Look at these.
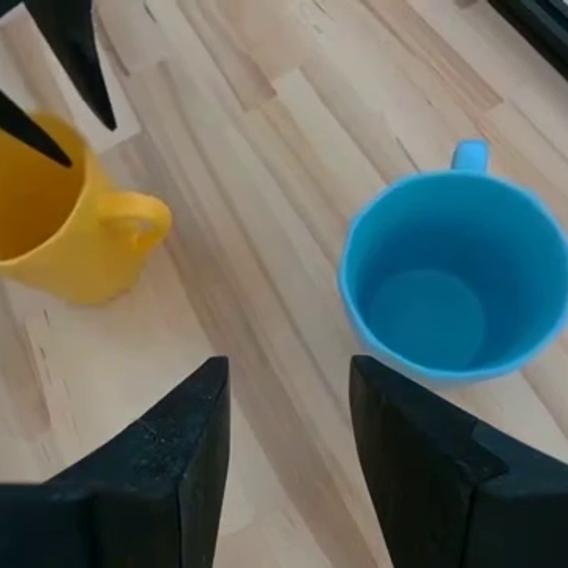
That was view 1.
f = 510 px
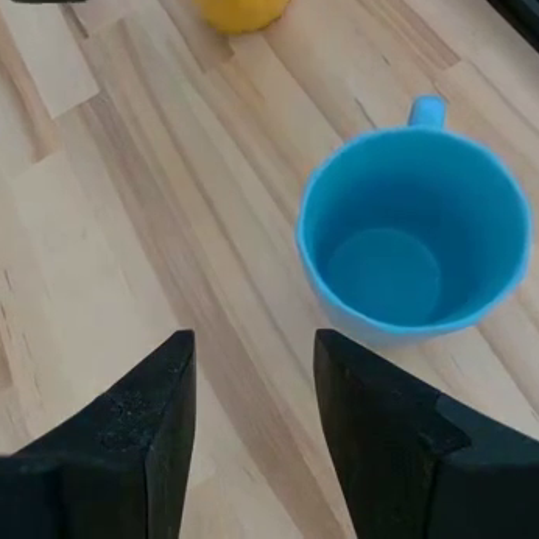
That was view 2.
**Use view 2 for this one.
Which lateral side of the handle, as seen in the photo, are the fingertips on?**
left

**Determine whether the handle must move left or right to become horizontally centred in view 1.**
right

